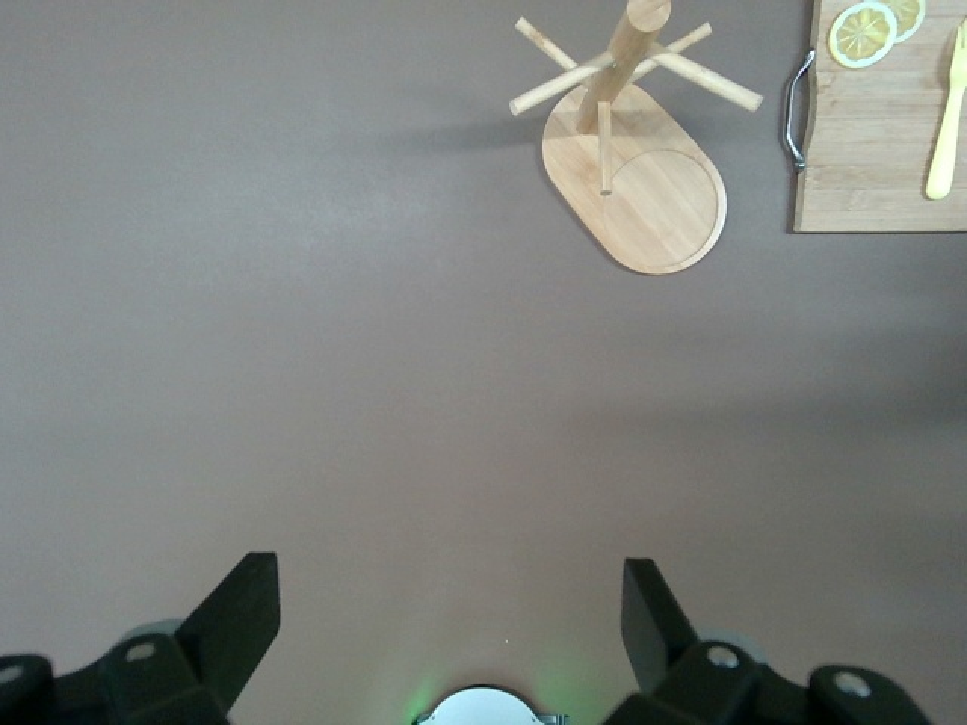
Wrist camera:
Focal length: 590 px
Is the post seen at x=632, y=49 at a distance of less than 0.6 m from the tips of the gripper fingers? Reply YES or NO.
YES.
